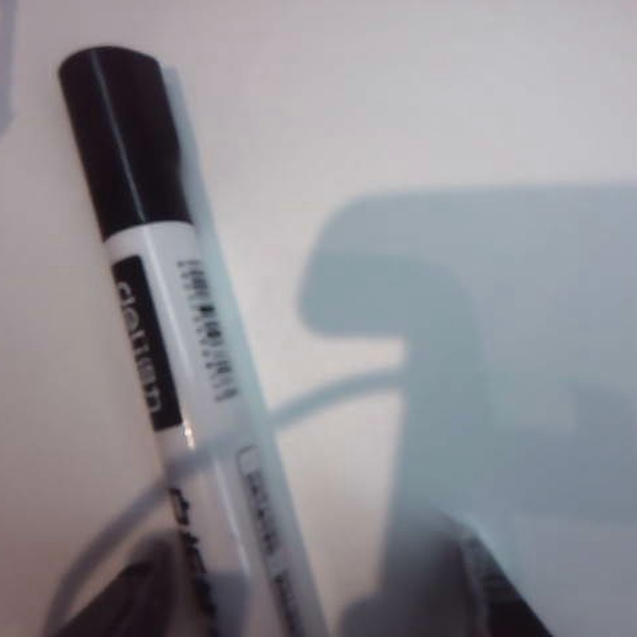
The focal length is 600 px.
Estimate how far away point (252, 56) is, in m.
0.109
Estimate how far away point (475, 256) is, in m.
0.102
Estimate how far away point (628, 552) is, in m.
0.097
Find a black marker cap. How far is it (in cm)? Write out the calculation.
Position in the image: (114, 89)
Edge pixels: (103, 47), (147, 222)
Apparent span = √((147 − 103)² + (222 − 47)²) = 180 px
Physical span ≈ 3.0 cm
Distance from the camera = focal length × physical span ÷ apparent span = 600 × 3.0 ÷ 180 = 10.0 cm
